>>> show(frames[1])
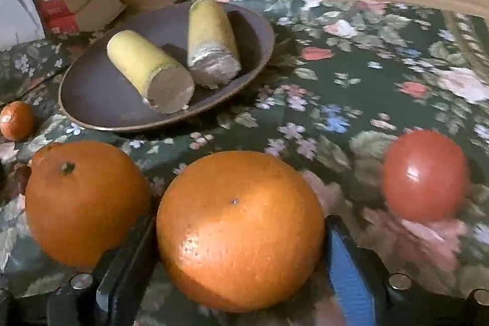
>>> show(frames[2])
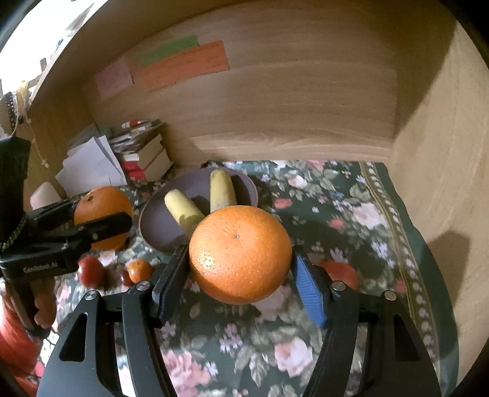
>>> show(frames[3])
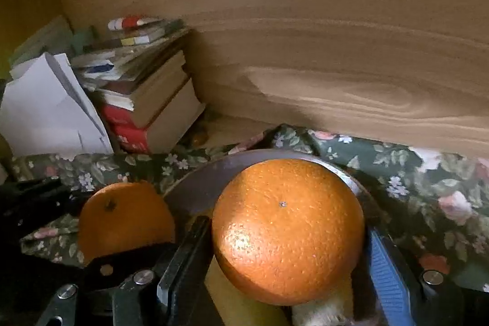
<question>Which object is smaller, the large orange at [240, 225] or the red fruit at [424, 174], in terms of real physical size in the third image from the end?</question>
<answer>The red fruit.</answer>
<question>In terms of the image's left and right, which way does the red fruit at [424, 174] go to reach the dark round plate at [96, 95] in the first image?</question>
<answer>Left.</answer>
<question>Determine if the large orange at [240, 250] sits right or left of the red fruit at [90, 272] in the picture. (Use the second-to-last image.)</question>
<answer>Right.</answer>
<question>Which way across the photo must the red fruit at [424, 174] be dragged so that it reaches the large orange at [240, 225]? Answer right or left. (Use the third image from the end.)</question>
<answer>Left.</answer>
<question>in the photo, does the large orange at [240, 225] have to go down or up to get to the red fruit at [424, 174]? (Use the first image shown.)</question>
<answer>Up.</answer>
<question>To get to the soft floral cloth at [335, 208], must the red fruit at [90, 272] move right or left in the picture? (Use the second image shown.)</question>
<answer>Right.</answer>
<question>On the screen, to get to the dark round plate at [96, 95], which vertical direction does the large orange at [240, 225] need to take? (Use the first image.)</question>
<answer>Up.</answer>
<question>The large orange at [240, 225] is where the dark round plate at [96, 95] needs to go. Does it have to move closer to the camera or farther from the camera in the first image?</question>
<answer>Closer.</answer>
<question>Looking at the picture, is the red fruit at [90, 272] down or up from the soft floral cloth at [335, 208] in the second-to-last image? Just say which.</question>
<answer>Down.</answer>
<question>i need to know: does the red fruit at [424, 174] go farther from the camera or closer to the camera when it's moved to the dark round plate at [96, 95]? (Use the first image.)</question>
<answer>Farther.</answer>
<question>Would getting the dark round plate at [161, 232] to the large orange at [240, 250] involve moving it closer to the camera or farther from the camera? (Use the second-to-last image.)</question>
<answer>Closer.</answer>
